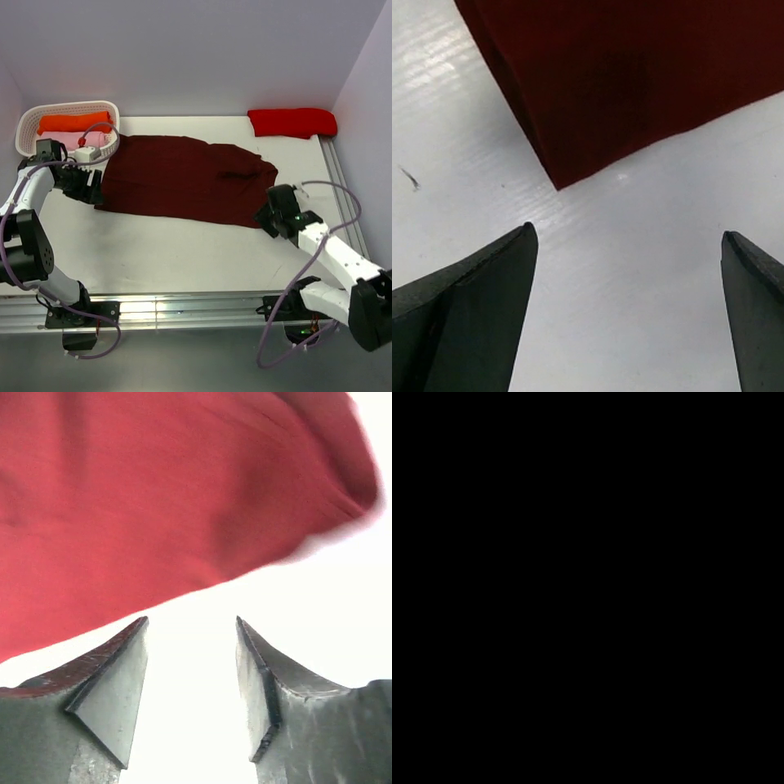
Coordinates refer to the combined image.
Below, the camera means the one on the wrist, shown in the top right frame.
In this image, is the maroon t-shirt at x=736, y=18 over 50 cm away from the camera?
Answer: Nope
Give me the depth of the spot at pixel x=730, y=1. Answer in centimetres.
Answer: 20.1
Quick check: how far is the maroon t-shirt at x=736, y=18 from the spot at pixel x=730, y=1? Answer in centimetres.
Answer: 0.9
Identify the one closer to the camera: the spot at pixel x=597, y=390 or the spot at pixel x=409, y=239.
Answer: spot at pixel x=409, y=239
camera-to-spot at pixel x=716, y=176 minus camera-to-spot at pixel x=774, y=272? Answer in centimetres.
Answer: 13.7
Please give distance of the spot at pixel x=597, y=390 from the spot at pixel x=716, y=176. Answer in centimetres.
Answer: 15.4
I'd like the distance from the camera to the spot at pixel x=651, y=327. Answer in centimetres.
Answer: 26.6
